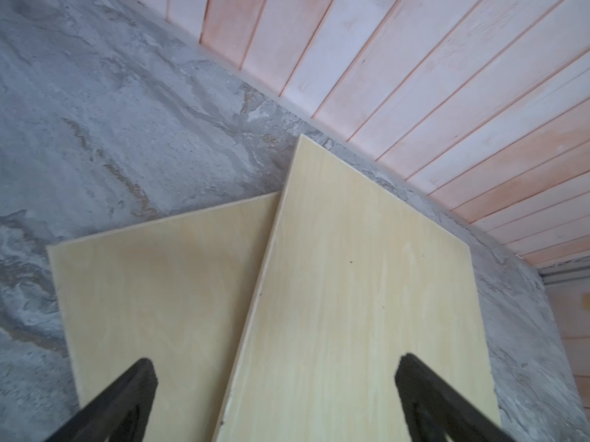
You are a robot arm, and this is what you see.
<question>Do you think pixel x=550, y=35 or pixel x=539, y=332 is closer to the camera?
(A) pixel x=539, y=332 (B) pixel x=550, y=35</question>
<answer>B</answer>
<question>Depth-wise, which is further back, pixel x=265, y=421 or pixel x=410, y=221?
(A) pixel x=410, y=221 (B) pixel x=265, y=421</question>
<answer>A</answer>
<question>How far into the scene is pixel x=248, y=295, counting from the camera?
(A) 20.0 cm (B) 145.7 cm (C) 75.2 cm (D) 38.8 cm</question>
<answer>A</answer>
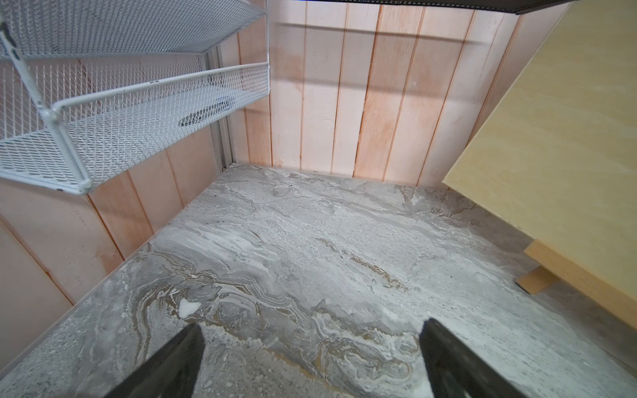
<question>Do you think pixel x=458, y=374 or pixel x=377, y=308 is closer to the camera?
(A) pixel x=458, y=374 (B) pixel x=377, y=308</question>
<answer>A</answer>
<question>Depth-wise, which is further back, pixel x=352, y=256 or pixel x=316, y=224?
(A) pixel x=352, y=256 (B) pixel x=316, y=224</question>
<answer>B</answer>
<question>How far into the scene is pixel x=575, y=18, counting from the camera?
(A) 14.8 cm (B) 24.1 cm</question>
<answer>B</answer>
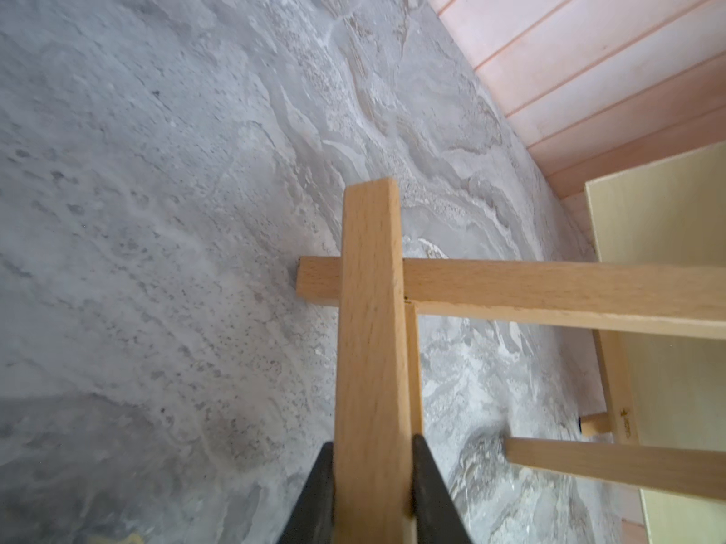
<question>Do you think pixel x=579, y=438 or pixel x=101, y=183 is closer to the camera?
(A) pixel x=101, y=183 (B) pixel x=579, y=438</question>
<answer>A</answer>
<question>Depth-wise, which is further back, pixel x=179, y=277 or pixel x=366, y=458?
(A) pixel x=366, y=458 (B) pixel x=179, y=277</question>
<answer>B</answer>
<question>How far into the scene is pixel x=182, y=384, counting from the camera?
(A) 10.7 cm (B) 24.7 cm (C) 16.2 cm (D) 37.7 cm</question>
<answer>A</answer>
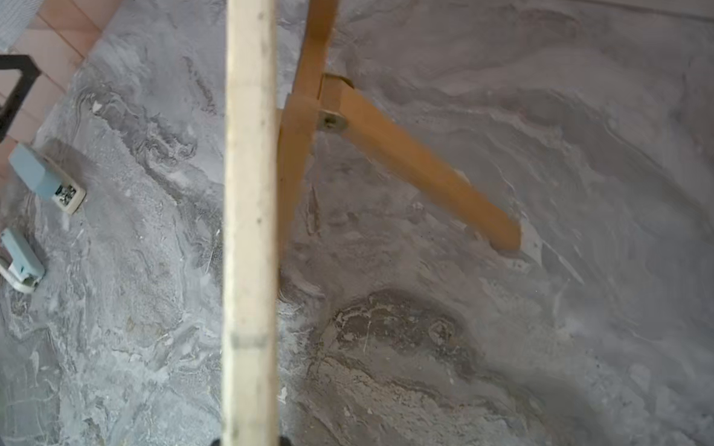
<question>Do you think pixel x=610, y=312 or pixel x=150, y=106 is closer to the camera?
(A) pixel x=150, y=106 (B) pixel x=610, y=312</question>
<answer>B</answer>
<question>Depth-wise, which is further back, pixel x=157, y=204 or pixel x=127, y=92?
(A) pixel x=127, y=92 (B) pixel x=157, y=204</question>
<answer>A</answer>
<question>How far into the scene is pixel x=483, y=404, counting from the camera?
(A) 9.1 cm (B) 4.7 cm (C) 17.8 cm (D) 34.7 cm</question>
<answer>D</answer>
